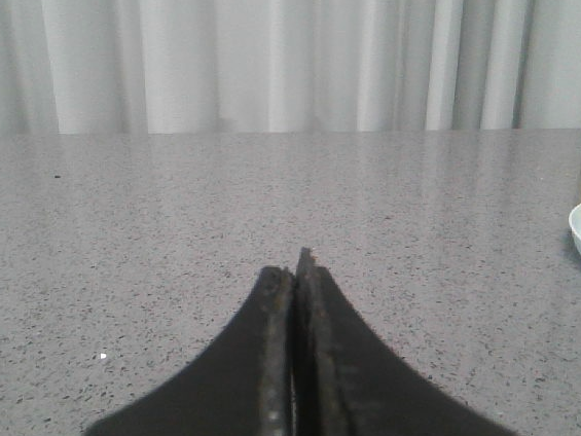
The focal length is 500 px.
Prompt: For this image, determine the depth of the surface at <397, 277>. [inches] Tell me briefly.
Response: Around 13.2 inches.

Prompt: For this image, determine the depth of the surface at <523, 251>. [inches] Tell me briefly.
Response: Around 14.5 inches.

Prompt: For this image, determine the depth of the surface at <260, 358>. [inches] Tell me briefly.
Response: Around 3.1 inches.

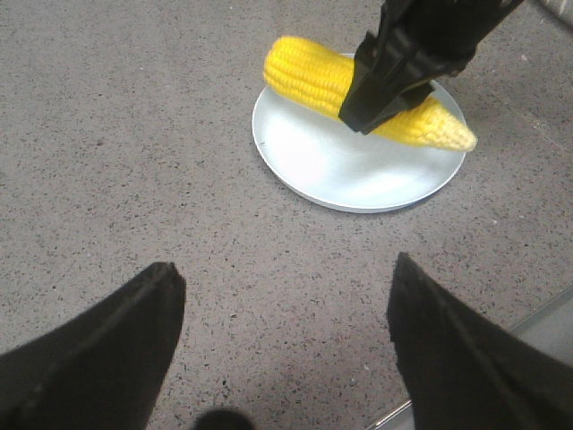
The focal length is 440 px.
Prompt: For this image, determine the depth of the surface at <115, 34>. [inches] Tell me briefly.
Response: Around 18.9 inches.

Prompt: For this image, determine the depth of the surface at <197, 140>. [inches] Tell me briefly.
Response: Around 15.3 inches.

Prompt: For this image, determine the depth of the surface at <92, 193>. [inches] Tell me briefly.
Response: Around 13.9 inches.

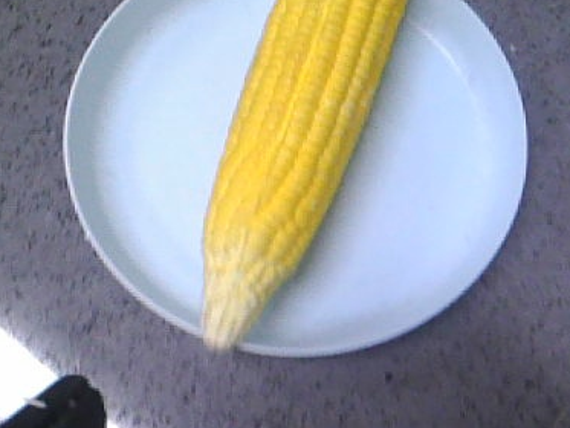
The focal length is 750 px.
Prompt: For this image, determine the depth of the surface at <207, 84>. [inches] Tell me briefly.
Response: Around 12.8 inches.

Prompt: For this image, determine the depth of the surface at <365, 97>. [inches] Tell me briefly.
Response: Around 11.4 inches.

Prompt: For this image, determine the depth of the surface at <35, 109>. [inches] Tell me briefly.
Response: Around 12.8 inches.

